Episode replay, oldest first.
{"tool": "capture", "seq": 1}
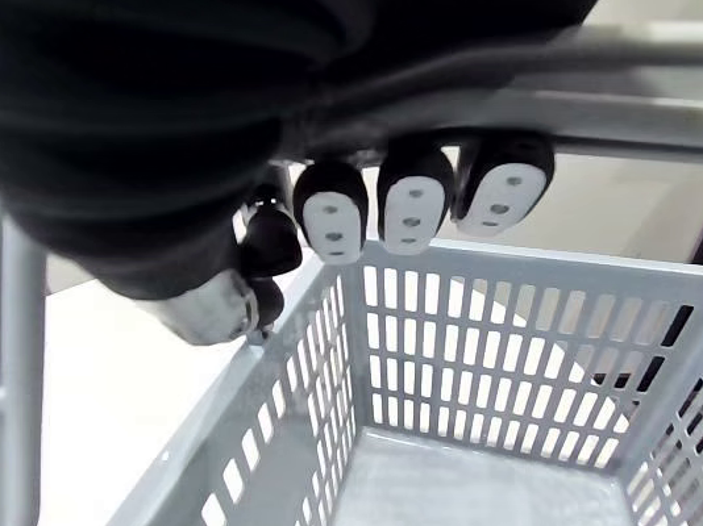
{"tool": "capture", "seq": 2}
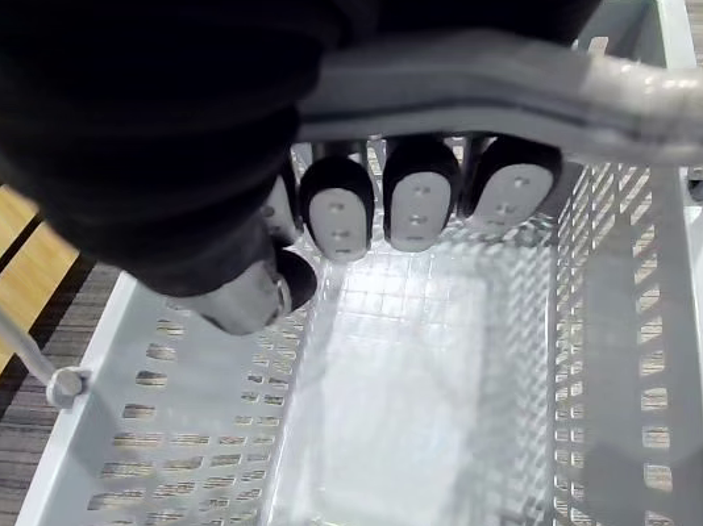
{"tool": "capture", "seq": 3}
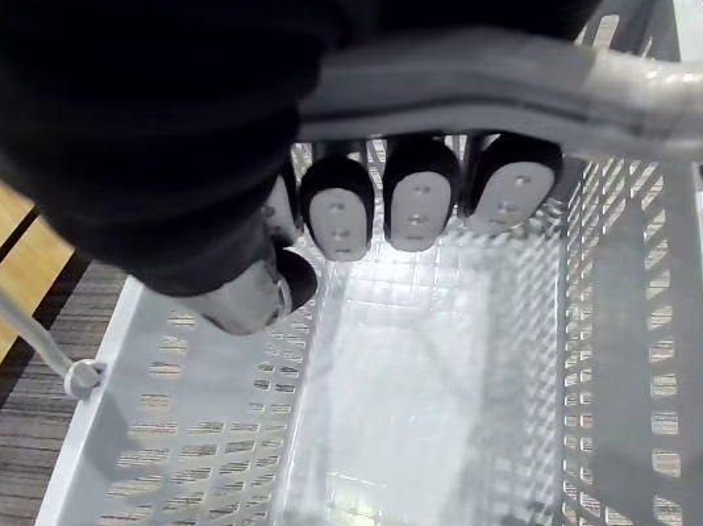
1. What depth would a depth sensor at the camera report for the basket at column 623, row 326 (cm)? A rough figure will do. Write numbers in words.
Twenty-one centimetres
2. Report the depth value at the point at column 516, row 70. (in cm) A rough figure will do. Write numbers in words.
Six centimetres
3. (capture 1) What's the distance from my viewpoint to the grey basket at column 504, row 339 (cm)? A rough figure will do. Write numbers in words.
Twenty-six centimetres
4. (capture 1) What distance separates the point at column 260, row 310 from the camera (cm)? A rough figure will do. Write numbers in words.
Eleven centimetres
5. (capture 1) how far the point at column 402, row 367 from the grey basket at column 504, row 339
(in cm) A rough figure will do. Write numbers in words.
Eight centimetres
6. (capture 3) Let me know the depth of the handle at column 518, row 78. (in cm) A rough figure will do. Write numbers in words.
Six centimetres
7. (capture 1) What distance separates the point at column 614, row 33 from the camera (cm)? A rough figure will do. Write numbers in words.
Seven centimetres
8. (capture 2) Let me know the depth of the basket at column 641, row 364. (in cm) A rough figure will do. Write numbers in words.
Eighteen centimetres
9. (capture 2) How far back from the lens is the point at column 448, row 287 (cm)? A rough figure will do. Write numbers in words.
Forty centimetres
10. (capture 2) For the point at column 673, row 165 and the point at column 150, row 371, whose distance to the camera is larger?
The point at column 150, row 371
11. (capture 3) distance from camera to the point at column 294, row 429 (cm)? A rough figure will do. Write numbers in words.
Thirty-three centimetres
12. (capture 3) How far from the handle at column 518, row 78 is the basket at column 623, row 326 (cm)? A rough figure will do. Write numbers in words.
Nineteen centimetres
